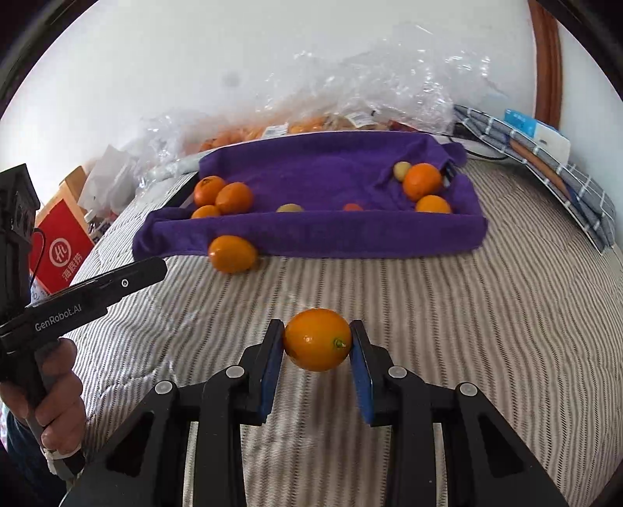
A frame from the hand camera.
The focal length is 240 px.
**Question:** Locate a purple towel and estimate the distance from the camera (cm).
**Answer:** (327,167), 29.4 cm

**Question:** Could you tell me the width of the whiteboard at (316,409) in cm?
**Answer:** I don't see the whiteboard anywhere in the frame.

